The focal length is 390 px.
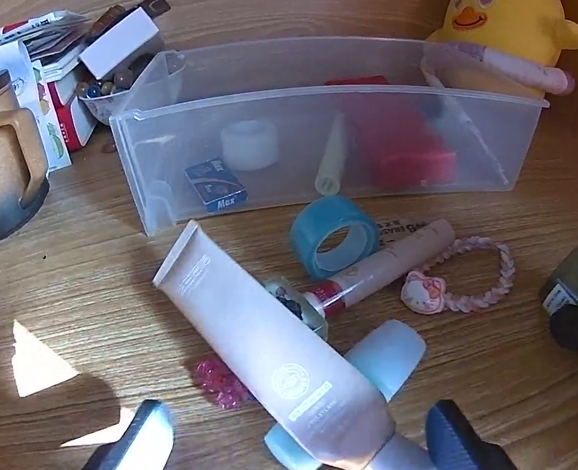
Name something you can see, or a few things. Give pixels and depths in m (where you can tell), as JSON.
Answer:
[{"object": "blue tape ring", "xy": [333, 235]}, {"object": "pink tube", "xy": [380, 267], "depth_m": 0.170}, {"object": "desk", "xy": [519, 419], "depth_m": 0.123}, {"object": "braided hair tie", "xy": [477, 280]}, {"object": "pale blue bottle", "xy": [387, 355], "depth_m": 0.134}, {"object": "small blue box", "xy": [214, 184], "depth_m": 0.217}]

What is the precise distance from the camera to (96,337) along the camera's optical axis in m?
0.17

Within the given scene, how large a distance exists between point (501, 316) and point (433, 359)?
4.7 centimetres

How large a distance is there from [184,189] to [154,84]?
0.10 metres

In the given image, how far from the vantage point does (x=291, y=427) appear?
11.5cm

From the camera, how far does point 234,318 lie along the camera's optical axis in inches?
5.47

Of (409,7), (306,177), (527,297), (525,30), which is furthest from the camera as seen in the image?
(409,7)

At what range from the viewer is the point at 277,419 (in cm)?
12.0

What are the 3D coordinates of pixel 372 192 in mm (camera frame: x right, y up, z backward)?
(52, 27, -239)

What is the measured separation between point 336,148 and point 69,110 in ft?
0.81

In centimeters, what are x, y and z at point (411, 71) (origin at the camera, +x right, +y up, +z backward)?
(11.3, 16.0, -33.6)

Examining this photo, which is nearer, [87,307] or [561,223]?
[87,307]

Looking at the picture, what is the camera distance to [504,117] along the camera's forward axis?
207 mm

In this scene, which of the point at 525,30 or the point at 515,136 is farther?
the point at 525,30

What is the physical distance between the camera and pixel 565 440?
0.11 meters

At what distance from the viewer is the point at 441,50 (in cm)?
31.9

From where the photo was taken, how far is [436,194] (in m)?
0.25

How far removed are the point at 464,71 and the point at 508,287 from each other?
210 millimetres
